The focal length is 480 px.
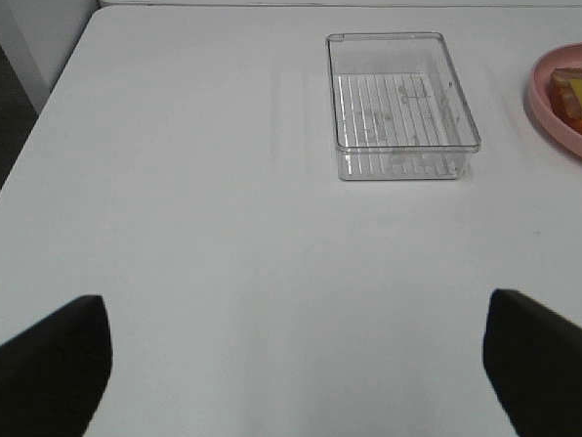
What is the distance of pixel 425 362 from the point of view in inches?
14.31

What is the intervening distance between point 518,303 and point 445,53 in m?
0.474

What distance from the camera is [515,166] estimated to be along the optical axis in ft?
1.596

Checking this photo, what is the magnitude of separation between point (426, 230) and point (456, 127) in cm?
12.1

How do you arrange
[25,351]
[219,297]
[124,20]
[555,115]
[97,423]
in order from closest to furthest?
[25,351]
[97,423]
[219,297]
[555,115]
[124,20]

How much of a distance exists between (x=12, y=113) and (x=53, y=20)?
1.284 meters

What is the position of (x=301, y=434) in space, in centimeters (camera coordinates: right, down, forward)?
(0.7, 14.5, 33.3)

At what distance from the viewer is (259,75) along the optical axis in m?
0.580

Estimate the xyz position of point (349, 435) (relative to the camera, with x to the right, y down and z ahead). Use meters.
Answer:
(0.039, 0.146, 0.333)

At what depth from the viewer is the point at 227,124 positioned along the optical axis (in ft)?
1.728

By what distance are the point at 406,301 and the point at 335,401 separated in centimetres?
10.0

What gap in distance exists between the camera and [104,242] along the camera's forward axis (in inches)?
16.98

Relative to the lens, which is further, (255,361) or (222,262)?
(222,262)

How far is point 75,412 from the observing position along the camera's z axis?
105 mm

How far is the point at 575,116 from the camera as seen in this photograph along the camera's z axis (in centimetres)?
49.5

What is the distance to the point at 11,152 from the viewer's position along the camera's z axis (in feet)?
5.077

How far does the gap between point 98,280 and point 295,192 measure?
191 mm

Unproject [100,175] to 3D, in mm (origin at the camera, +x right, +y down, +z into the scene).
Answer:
(-189, -43, 481)

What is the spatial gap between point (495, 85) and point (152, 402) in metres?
0.494

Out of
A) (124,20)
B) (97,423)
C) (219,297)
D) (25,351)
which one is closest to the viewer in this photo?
(25,351)

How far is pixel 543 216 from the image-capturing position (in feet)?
1.466

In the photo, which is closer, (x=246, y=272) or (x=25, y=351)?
(x=25, y=351)
